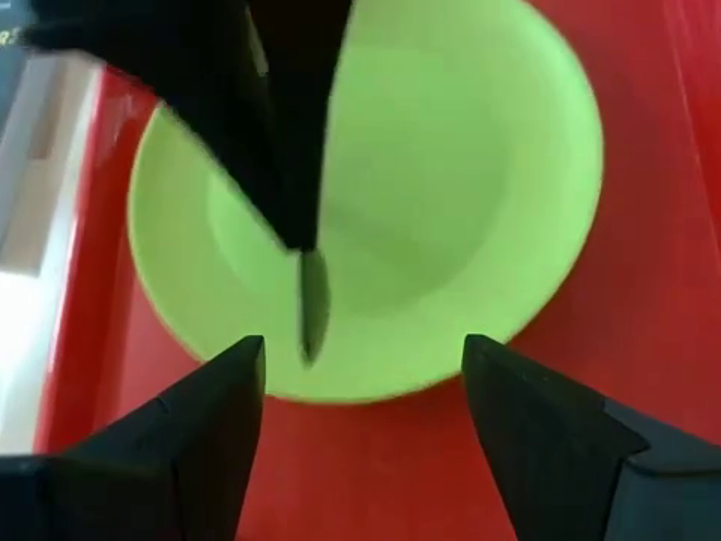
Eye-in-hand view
whats closer to the camera the spot at (11, 167) or the spot at (702, 343)
The spot at (702, 343).

Quick check: how far is the spot at (386, 426) from the spot at (96, 466)?
20.8 cm.

For the log: distance between the spot at (702, 343) and the spot at (585, 92)?
12.2 cm.

what depth is the spot at (618, 382) at
22.1 cm.

Let me know the depth of the spot at (549, 214).
22.5 cm.

